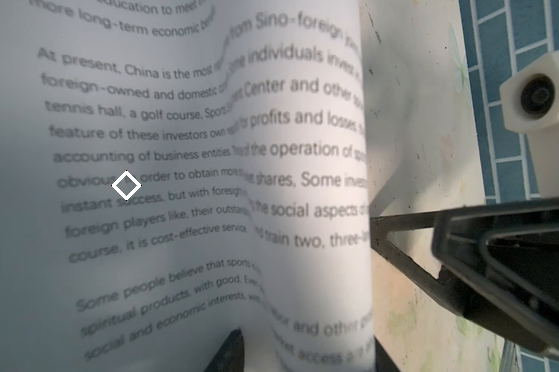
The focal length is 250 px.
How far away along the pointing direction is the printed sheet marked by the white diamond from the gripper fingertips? 1.0 cm
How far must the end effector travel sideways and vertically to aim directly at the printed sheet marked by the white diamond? 5.3 cm left, then 5.6 cm up
